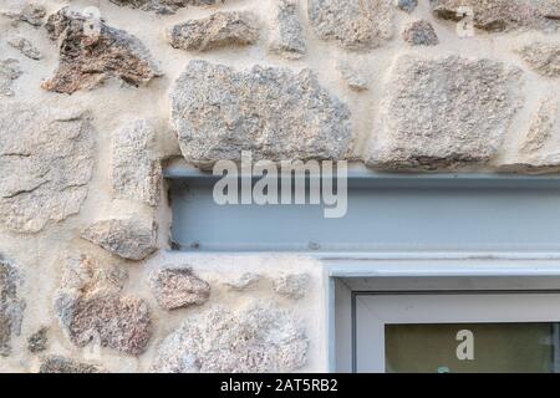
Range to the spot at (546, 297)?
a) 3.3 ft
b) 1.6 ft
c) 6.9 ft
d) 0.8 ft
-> c
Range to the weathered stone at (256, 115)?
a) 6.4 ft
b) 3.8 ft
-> a
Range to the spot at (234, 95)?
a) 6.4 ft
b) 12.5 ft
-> a
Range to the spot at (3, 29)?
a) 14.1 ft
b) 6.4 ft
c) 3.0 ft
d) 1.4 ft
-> b
